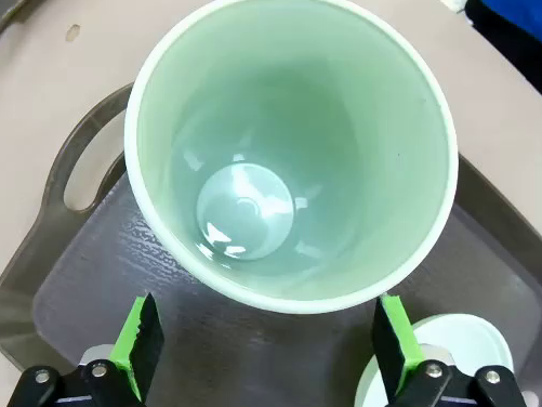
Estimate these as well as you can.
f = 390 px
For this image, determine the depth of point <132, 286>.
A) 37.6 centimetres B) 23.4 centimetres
B)
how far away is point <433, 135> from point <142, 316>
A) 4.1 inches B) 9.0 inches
A)
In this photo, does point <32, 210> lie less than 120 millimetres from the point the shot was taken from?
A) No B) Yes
A)
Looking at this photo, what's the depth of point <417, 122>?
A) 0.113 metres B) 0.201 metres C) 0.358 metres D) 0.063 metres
A)
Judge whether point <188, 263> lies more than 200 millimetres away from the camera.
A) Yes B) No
B)
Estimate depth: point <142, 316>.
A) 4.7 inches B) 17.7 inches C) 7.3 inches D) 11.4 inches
A)
